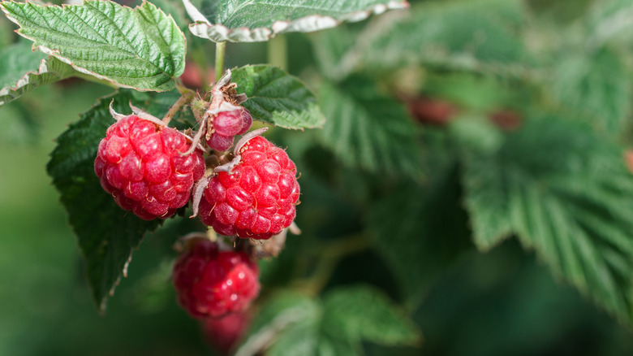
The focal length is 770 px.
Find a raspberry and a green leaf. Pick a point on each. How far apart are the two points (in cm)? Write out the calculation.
Raspberry: pixel (147, 167), depth ~ 13.4 cm
Green leaf: pixel (92, 201), depth ~ 15.1 cm
Gap in the image plane ~ 1.6 cm
Depth gap = 15.1 - 13.4 = 1.7 cm
Distance = sqrt(gap in the image plane**2 + depth gap**2) = sqrt(1.6**2 + 1.7**2) = 2.3 cm
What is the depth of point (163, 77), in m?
0.141
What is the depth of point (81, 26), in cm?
14.0
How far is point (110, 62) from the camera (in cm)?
13.9
